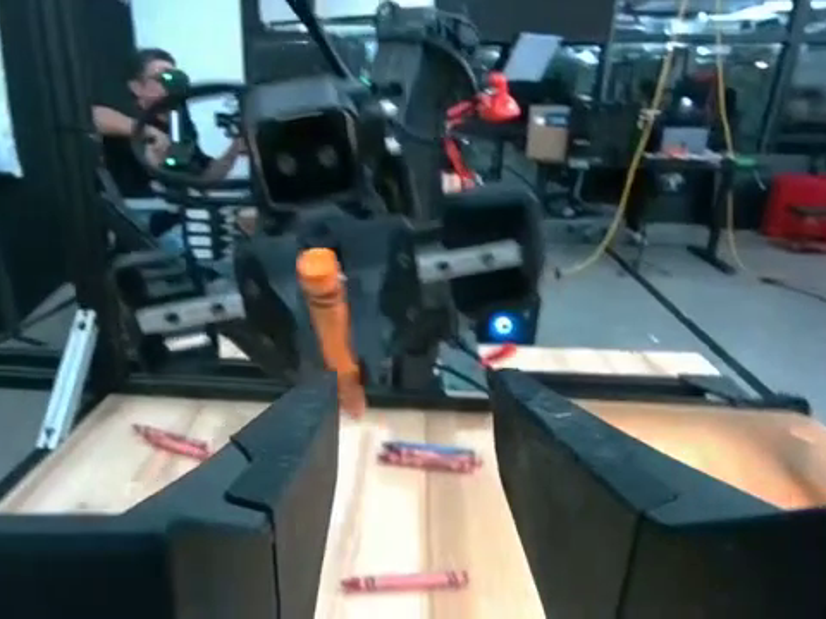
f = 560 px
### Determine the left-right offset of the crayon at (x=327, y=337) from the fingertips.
24 mm to the left

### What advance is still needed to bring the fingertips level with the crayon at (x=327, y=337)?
48 mm

